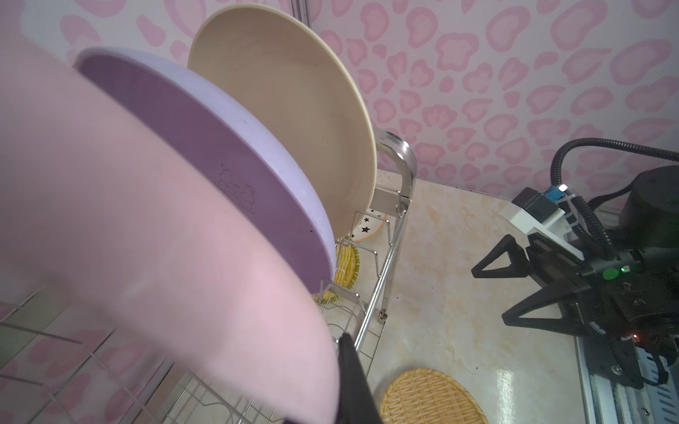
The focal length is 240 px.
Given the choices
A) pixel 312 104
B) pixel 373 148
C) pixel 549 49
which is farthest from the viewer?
pixel 549 49

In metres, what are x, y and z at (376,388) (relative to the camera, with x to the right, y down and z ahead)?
(0.082, 0.301, 0.430)

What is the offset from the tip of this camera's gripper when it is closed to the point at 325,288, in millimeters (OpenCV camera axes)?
(-5, 0, 73)

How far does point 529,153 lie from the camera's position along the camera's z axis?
2.031 ft

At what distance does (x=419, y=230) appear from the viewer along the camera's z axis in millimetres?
627

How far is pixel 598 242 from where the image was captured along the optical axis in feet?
0.908

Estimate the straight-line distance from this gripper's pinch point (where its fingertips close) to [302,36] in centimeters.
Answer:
16.2

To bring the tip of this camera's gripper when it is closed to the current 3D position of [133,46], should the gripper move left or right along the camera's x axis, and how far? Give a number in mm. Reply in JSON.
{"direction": "left", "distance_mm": 278}

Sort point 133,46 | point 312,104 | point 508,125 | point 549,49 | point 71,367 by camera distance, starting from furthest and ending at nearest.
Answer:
point 508,125
point 549,49
point 71,367
point 133,46
point 312,104

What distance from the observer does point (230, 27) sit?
0.166 metres

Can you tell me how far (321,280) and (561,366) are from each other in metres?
0.546

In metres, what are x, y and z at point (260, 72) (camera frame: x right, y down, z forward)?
(-0.057, -0.104, 0.188)

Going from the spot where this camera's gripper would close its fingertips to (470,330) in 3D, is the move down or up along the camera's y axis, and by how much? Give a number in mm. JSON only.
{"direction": "down", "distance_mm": 174}

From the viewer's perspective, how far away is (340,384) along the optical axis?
6.9 cm

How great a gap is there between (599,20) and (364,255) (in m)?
0.606

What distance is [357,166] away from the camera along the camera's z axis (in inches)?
7.33

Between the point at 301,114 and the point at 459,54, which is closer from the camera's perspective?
the point at 301,114

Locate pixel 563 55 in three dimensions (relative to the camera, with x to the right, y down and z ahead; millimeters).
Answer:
(462, -292, 472)

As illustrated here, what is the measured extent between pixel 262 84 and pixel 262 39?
3.3cm

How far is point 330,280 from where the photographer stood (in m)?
0.156

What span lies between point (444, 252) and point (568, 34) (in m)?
0.464

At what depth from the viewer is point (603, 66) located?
0.460m

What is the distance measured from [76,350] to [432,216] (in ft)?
2.458

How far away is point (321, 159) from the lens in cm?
20.9

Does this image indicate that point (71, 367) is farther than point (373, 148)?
Yes

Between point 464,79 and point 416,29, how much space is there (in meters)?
0.159

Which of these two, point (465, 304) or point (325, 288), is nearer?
point (325, 288)
